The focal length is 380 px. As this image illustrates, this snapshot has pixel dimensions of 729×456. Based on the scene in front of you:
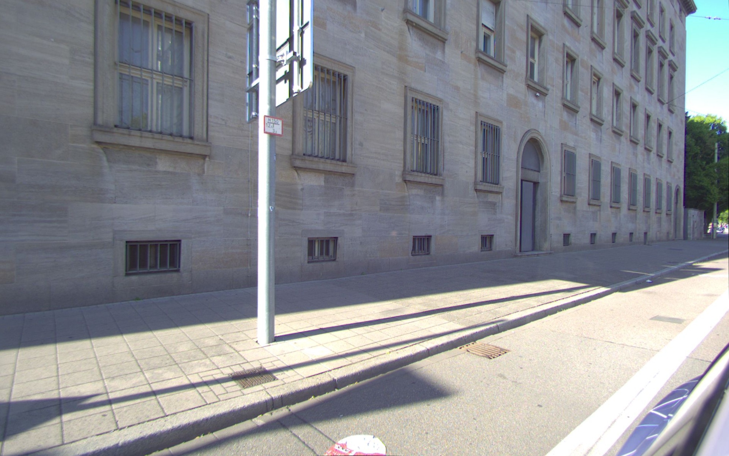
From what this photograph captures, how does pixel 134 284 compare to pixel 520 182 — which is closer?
pixel 134 284

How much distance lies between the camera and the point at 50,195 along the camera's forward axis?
529 centimetres

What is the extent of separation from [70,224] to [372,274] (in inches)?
227

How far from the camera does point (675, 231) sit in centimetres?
3060

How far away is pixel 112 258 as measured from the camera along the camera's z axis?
577cm

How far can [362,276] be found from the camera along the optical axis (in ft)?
28.3

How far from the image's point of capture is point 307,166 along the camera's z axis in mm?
7966

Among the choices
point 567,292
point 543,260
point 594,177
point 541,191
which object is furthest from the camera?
point 594,177

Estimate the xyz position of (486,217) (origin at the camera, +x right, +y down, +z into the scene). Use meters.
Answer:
(4.23, -0.19, 12.54)

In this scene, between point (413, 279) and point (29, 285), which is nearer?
point (29, 285)

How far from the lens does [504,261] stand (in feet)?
39.5

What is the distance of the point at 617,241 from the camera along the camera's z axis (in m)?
21.2

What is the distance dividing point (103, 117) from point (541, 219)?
1527 centimetres

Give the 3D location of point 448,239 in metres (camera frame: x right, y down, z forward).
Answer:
(2.65, 0.46, 11.19)

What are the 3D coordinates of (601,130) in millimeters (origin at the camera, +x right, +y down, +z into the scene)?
(12335, -4586, 19249)

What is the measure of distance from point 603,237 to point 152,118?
21.3 metres

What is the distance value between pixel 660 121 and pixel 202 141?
105 feet

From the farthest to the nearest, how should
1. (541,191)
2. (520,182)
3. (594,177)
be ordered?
(594,177)
(541,191)
(520,182)

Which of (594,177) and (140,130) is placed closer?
(140,130)

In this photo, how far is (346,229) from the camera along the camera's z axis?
8.74 m

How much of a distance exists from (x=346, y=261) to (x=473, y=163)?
5.80 meters

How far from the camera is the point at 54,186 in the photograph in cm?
531

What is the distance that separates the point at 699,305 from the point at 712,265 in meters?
9.87
